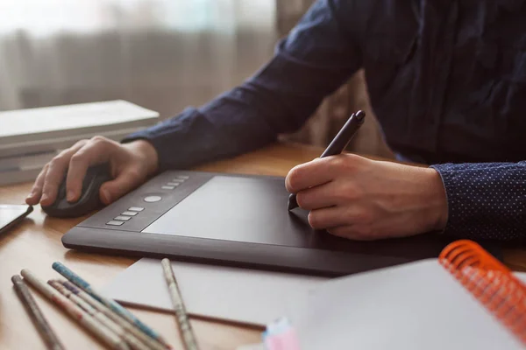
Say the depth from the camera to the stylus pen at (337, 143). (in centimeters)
about 57.6 cm
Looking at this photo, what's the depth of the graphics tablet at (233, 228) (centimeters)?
about 57.0 cm
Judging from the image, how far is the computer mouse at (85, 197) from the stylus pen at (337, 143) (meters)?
about 0.230 m
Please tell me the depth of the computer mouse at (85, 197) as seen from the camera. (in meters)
about 0.650 m
